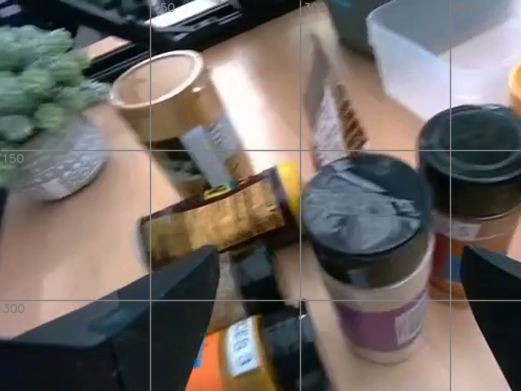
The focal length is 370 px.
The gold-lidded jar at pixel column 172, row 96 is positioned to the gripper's left.
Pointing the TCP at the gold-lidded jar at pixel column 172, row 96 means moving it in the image up.
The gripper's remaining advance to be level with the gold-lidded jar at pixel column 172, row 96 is 11 centimetres.
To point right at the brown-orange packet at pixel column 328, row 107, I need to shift 0 centimetres left and 4 centimetres up.
